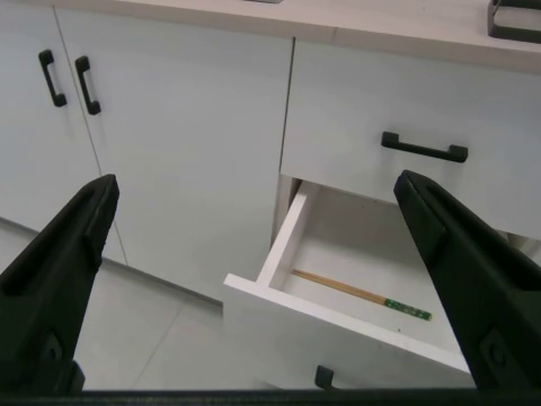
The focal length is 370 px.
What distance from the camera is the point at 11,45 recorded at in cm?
63.5

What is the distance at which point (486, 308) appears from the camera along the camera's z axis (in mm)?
89

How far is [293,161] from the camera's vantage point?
1.959 ft

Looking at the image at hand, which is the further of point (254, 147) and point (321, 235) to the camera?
point (321, 235)

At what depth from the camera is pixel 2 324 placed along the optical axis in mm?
66

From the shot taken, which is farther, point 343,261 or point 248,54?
point 343,261

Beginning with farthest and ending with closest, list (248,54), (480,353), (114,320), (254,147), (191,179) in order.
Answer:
(114,320) → (191,179) → (254,147) → (248,54) → (480,353)

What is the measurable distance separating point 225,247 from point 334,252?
219 millimetres

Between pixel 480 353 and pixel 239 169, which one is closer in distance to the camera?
pixel 480 353

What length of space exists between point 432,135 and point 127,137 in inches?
19.94

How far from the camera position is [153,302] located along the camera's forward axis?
973mm

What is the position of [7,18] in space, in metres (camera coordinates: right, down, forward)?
(-0.457, -0.321, 0.604)

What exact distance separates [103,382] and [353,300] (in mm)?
616

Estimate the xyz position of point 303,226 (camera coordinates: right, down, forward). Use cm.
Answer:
(6.2, 4.6, 72.9)

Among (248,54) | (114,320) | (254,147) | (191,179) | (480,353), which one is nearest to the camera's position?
(480,353)

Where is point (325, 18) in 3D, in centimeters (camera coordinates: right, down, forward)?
(6.7, -23.0, 47.5)

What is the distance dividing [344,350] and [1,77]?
0.791m

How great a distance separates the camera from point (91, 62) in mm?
602

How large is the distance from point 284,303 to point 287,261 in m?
0.213

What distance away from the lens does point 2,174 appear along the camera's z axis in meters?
0.886

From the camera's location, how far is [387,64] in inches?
18.57

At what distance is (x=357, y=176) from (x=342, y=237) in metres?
0.213

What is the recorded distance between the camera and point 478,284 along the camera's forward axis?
0.304 ft
